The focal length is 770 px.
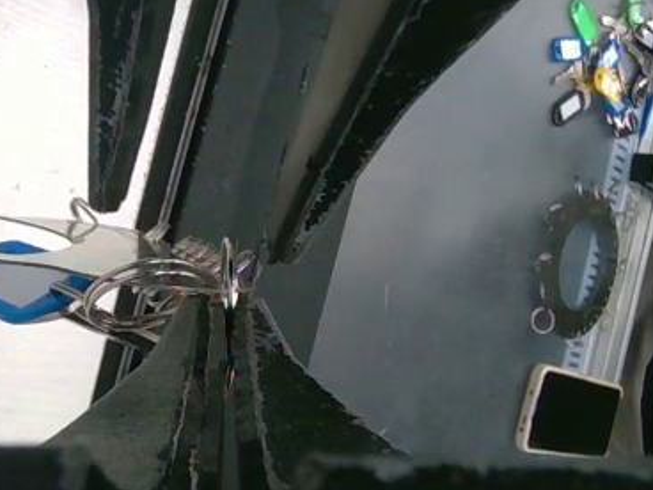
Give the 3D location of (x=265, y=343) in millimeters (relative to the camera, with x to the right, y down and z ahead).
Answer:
(-9, 14, 114)

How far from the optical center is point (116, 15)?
3.87 inches

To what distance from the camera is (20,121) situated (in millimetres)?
360

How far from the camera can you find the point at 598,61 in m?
0.724

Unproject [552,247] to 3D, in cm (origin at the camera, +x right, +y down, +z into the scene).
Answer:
(19.7, 0.1, 71.0)

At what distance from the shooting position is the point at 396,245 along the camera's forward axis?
1.858 ft

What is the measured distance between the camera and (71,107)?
0.378 metres

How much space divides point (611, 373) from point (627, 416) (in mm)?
179

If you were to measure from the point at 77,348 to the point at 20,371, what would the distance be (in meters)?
0.032

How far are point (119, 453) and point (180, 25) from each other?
375mm

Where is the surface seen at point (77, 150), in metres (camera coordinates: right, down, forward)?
(-0.129, -0.049, 0.383)

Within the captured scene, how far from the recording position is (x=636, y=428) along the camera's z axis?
0.996 meters

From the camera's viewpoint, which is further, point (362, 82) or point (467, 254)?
point (467, 254)

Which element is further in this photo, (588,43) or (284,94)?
(588,43)

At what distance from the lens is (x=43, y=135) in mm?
370

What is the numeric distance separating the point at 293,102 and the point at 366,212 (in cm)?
10.1

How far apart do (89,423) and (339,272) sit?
44.7 cm

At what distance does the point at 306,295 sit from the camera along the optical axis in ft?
1.675

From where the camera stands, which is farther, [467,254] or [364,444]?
[467,254]

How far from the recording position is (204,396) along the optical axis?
0.092 meters

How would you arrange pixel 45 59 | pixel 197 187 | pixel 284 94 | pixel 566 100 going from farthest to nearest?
pixel 566 100 > pixel 284 94 > pixel 197 187 > pixel 45 59

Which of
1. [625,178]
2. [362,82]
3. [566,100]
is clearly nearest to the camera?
[362,82]

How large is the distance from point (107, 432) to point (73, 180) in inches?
12.92
